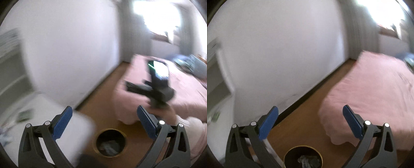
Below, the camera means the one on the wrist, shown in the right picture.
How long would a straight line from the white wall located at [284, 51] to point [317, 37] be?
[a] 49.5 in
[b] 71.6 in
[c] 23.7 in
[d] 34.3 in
c
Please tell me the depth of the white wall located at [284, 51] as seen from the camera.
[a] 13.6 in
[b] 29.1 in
b
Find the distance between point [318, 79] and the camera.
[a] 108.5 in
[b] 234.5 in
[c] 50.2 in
c
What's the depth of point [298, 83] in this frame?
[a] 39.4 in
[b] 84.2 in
a
